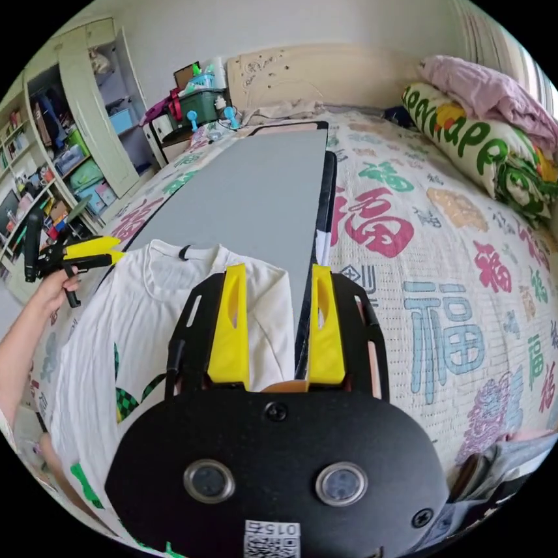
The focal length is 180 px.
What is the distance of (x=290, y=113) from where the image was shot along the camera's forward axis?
6.143 ft

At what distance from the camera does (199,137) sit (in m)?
1.880

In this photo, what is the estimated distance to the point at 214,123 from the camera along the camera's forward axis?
1881 mm

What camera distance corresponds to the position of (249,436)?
8.3 centimetres

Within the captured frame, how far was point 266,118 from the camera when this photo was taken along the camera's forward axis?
1849 millimetres

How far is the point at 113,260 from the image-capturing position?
0.537m

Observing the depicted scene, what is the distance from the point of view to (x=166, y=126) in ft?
7.162
